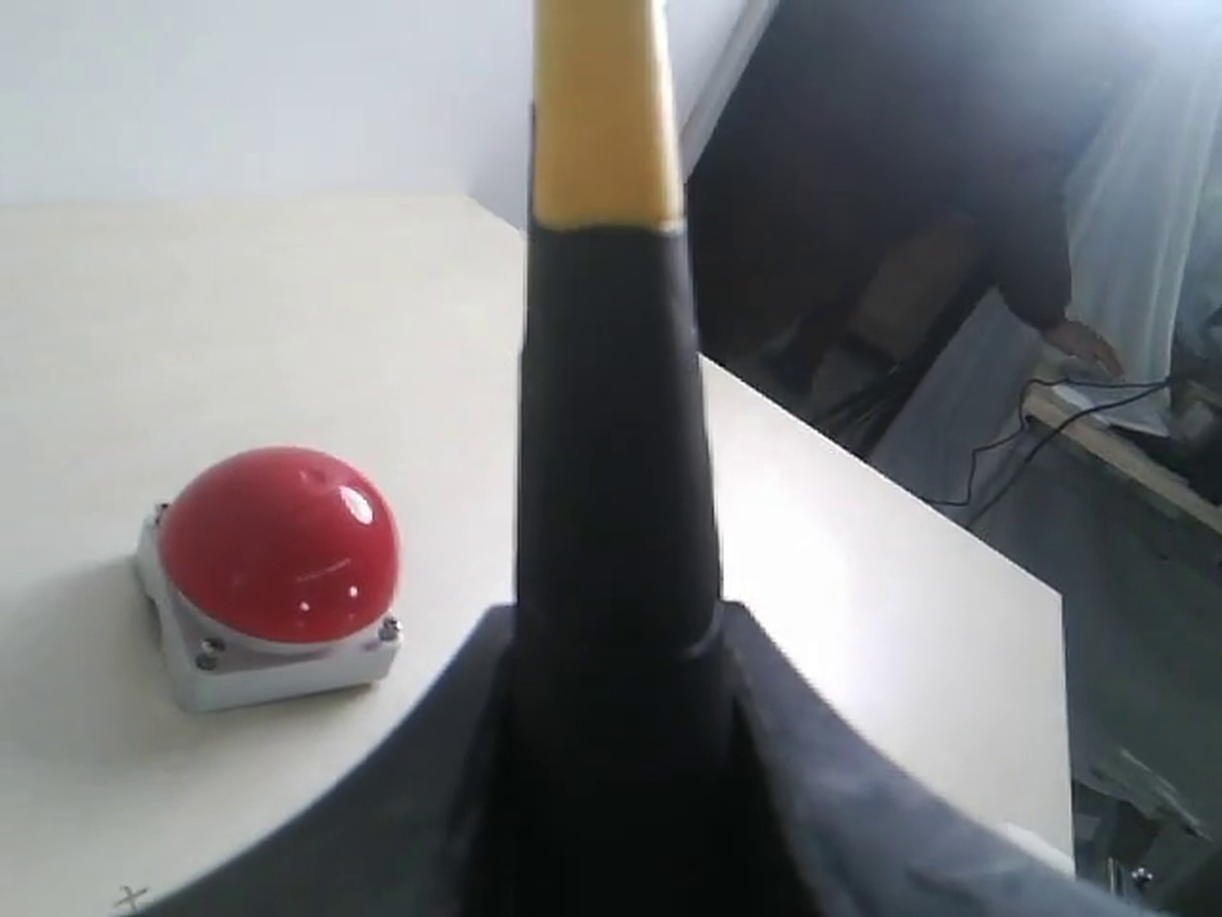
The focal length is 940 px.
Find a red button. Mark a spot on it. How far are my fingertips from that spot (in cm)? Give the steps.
Where the fingertips would meet: pixel (620, 665), depth ≈ 12.0 cm
Red button: pixel (277, 543), depth ≈ 34.3 cm
Ahead = object depth - fingertip depth = 34.3 - 12.0 = 22.3 cm
Right of the fingertips ≈ -12.1 cm
Down from the fingertips ≈ 1.5 cm
Distance = sqrt(ahead^2 + right^2 + down^2) = sqrt(22.3^2 + (-12.1)^2 + 1.5^2) = 25.4 cm
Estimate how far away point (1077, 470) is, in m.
1.892
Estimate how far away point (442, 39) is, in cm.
83.8
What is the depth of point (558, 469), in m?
0.081
